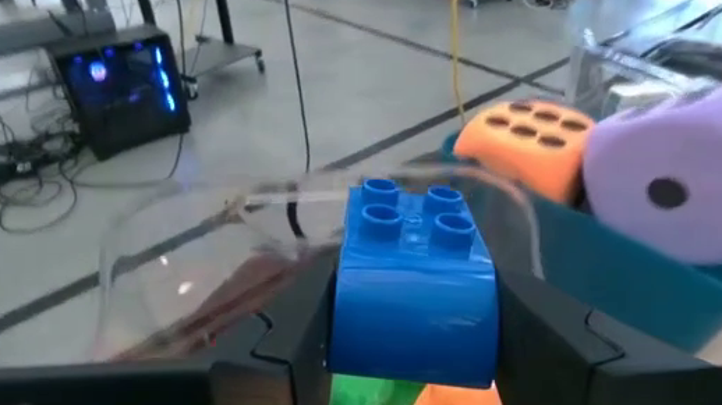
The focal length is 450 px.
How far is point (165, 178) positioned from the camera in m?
1.935

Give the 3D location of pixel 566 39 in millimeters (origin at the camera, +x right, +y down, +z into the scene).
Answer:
(1541, -1224, 3321)

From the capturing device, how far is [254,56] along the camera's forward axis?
3053mm

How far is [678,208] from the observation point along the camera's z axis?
21.4 centimetres

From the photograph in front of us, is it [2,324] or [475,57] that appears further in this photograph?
[475,57]

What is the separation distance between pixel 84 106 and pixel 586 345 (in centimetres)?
231.1

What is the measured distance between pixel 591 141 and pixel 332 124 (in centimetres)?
211.5

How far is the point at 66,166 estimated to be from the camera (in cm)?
205.5

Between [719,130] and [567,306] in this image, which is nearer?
[567,306]

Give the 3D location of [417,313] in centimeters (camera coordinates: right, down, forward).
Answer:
(1.0, 2.1, 8.4)

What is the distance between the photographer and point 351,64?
9.764 ft

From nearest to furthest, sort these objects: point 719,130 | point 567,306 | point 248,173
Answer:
point 567,306
point 719,130
point 248,173

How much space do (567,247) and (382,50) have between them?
10.242 ft

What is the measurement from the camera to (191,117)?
7.818 ft

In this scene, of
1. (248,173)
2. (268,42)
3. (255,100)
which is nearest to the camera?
(248,173)

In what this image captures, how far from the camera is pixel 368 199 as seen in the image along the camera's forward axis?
0.110 metres

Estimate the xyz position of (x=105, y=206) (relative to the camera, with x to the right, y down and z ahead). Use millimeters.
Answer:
(-1020, 16, 1798)

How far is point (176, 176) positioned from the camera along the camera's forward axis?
195.2 centimetres

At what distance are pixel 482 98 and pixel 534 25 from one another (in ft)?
4.945

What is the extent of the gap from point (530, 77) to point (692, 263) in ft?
9.229

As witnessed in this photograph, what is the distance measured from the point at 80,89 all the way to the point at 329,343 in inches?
88.70

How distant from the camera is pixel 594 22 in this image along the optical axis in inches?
142.86

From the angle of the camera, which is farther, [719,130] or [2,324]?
[2,324]
